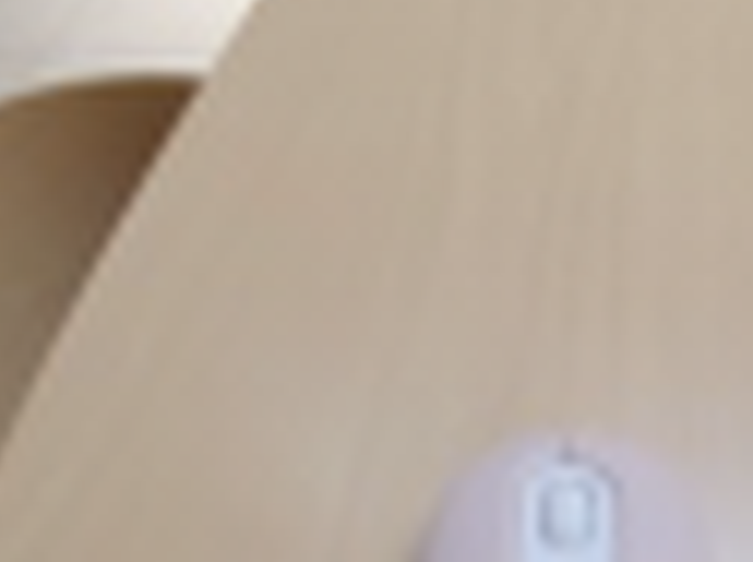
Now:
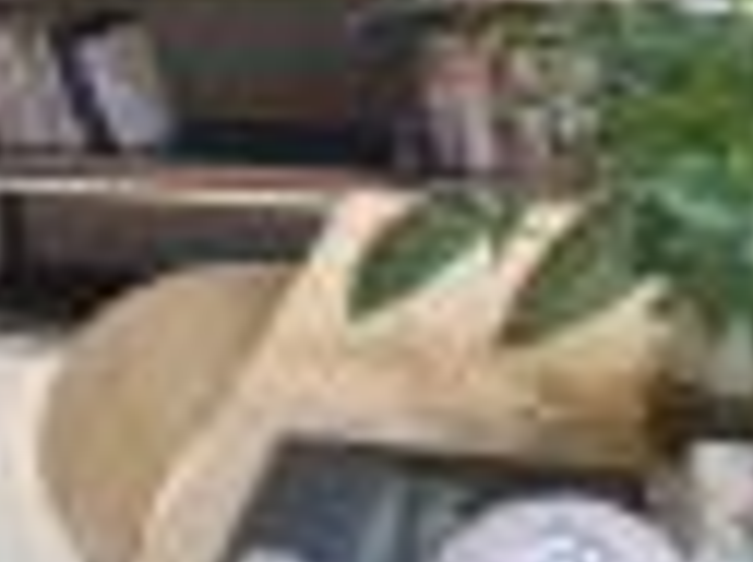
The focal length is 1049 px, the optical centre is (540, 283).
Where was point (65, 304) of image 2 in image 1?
out of view
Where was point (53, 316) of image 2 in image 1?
out of view
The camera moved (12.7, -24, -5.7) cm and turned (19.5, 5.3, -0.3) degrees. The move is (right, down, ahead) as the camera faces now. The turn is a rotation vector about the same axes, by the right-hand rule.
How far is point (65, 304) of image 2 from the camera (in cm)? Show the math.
Same point in image 1: out of view, so can't triangulate
Estimated depth ~ 233.5 cm
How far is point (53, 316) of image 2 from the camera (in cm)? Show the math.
Same point in image 1: out of view, so can't triangulate
Estimated depth ~ 228.4 cm
